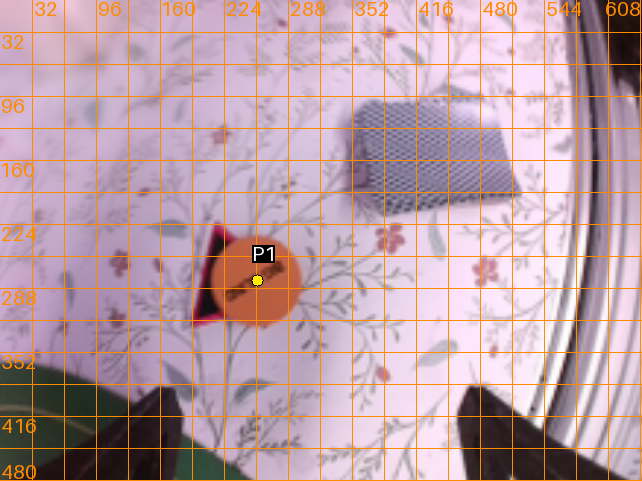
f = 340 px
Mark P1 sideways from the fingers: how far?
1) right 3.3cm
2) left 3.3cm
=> 2) left 3.3cm
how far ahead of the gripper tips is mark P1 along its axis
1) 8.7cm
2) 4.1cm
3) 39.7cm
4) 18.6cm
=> 1) 8.7cm
